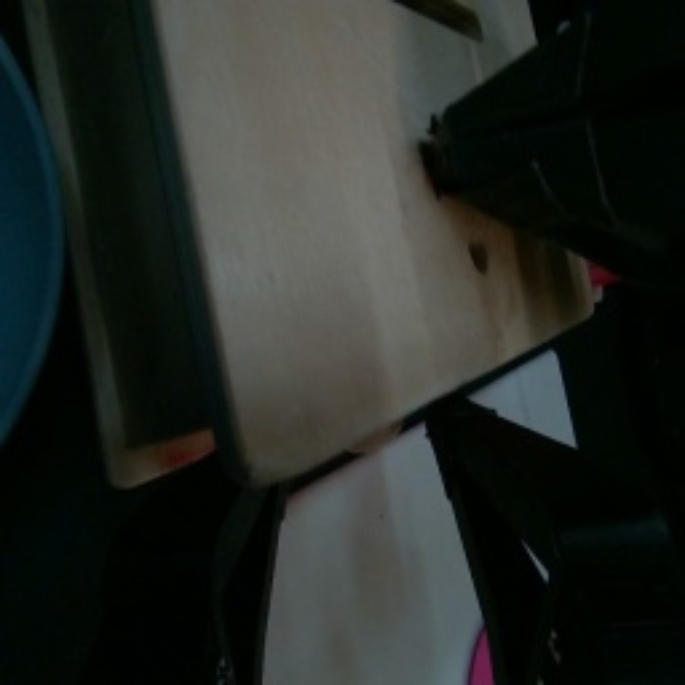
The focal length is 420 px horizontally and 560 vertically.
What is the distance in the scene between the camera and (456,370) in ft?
0.31

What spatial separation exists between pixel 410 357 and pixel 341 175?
0.03 meters

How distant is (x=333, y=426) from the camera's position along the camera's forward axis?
7.5 centimetres

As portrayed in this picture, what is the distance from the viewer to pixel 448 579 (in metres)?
0.23

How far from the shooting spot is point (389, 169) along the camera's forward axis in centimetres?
9.1

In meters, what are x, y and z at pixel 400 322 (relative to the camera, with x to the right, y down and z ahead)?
(0.012, -0.003, 0.087)

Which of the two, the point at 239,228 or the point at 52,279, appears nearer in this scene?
the point at 239,228

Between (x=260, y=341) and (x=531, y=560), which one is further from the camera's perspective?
(x=531, y=560)

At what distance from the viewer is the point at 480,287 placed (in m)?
0.10

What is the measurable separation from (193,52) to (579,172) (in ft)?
0.24

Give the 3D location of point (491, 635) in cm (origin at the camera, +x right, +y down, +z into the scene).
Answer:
(3.7, 5.5, 10.5)

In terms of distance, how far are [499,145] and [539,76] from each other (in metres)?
0.01

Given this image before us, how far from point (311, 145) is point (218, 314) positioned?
0.03 meters

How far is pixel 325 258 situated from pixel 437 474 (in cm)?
18.2

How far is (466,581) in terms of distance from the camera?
9.41 inches

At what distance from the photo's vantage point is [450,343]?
9.6 cm

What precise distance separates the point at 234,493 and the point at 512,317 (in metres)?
0.08

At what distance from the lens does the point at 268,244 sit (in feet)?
0.23

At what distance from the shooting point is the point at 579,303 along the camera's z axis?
138 millimetres

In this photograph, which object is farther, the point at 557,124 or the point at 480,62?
the point at 480,62

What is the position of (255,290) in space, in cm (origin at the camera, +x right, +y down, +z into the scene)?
(-1.4, -0.7, 6.9)
